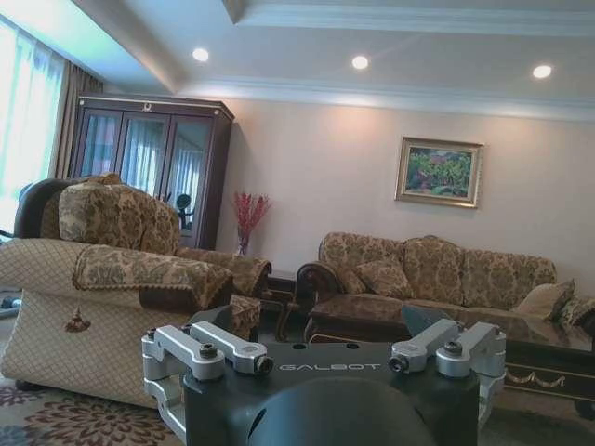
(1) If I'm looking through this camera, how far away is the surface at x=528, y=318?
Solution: 239.6 centimeters
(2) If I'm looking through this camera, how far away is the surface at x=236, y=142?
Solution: 376.4 centimeters
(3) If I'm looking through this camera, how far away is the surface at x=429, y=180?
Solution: 348.7 centimeters
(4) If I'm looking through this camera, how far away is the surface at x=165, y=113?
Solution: 345.3 centimeters
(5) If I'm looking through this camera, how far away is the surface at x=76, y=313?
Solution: 136.4 centimeters
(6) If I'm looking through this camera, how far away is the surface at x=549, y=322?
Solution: 219.8 centimeters
